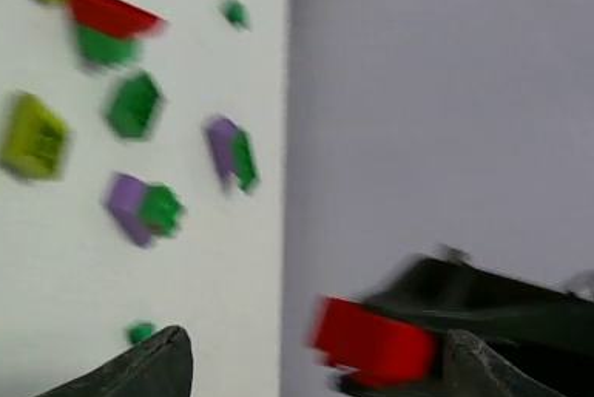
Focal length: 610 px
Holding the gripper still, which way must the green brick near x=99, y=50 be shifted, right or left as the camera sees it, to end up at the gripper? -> right
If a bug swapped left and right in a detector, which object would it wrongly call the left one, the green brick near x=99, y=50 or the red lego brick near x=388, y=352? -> the red lego brick
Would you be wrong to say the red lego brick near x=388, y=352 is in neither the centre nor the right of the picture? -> yes
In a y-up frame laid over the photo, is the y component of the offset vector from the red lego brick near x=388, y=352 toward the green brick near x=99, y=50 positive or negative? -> positive
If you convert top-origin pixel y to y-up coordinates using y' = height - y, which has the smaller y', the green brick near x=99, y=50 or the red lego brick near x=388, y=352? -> the red lego brick
